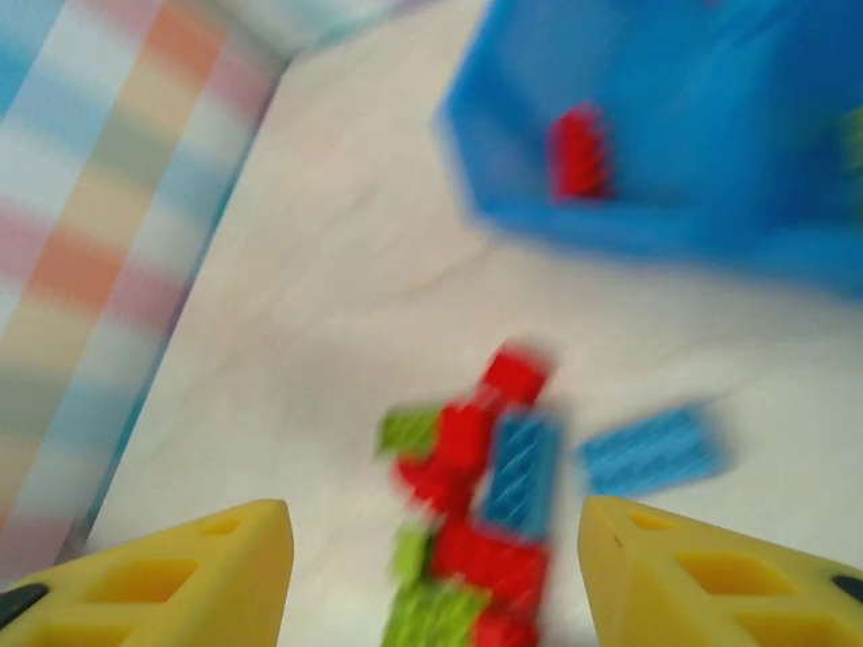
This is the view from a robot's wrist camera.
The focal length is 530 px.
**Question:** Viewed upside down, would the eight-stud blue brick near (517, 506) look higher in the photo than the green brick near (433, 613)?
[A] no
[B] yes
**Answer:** [A] no

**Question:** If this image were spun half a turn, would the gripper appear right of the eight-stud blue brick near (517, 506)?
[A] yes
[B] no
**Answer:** [A] yes

